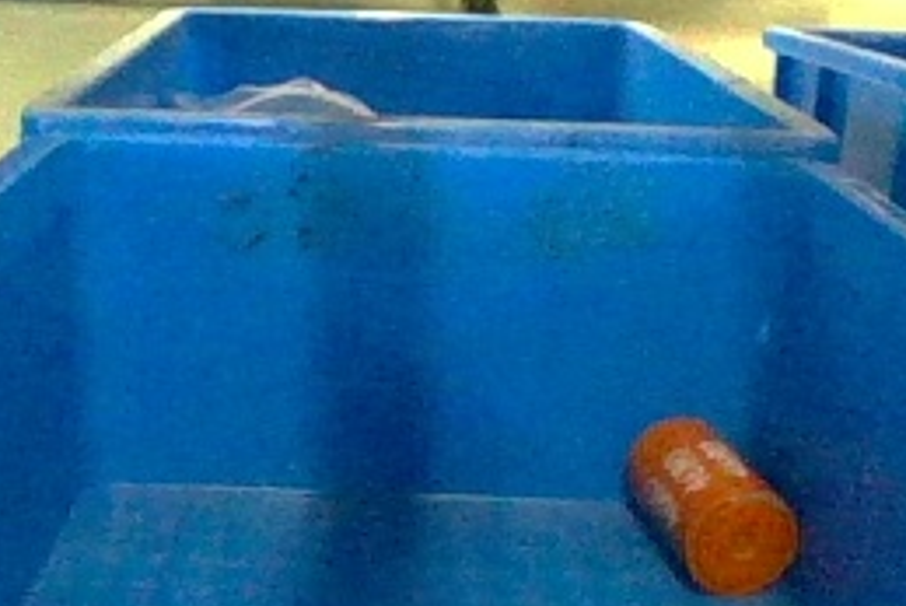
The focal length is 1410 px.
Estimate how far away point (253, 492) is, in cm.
61.4
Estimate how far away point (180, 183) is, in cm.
57.5
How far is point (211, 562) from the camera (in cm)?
56.0
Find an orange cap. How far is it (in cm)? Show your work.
Location: (711, 509)
Edge pixels: (671, 548), (752, 466)
Size in pixels = sqrt((752 - 671)^2 + (548 - 466)^2) = 115 px
Actual size: about 4.5 cm
Depth = focal length * actual size / size in pixels = 1410 * 4.5 / 115 = 55.2 cm
